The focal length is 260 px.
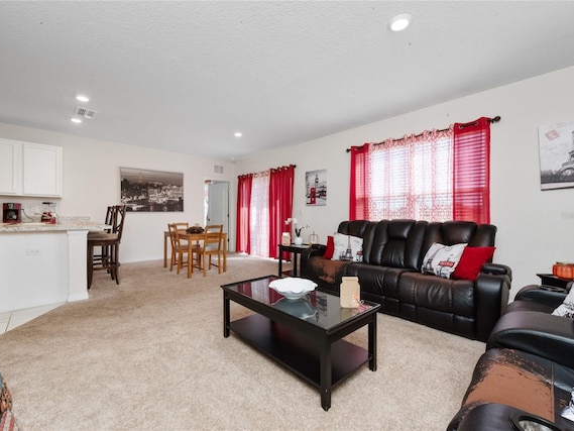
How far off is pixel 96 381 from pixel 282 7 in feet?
8.96

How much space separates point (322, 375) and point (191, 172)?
5686 mm

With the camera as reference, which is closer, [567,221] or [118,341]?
[118,341]

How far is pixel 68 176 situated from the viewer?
14.8ft

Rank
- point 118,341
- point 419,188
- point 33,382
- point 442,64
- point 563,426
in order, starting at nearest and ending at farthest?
point 563,426, point 33,382, point 118,341, point 442,64, point 419,188

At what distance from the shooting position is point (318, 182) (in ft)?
16.0

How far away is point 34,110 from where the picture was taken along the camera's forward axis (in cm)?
343

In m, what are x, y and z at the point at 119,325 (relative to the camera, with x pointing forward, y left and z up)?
(2.34, 1.57, -1.02)

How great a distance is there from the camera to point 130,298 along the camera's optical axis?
308 cm

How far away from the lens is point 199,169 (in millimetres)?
6263

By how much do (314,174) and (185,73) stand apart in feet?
9.51

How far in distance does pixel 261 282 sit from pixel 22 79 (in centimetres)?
331

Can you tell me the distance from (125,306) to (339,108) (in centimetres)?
359

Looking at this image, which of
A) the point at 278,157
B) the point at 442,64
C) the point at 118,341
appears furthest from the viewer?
the point at 278,157

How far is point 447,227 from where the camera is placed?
2.99 metres

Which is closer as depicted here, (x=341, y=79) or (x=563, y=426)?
(x=563, y=426)

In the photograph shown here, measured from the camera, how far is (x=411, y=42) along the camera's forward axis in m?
2.20

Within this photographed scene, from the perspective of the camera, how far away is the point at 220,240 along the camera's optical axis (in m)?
4.48

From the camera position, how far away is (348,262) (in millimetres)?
3228

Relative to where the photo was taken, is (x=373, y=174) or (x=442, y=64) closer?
(x=442, y=64)

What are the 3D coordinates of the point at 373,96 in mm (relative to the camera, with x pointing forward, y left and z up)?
(3188, -1036, 1438)

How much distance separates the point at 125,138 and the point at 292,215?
3.54 meters

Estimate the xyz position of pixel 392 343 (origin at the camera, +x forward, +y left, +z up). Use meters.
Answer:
(2.15, -0.85, -1.04)
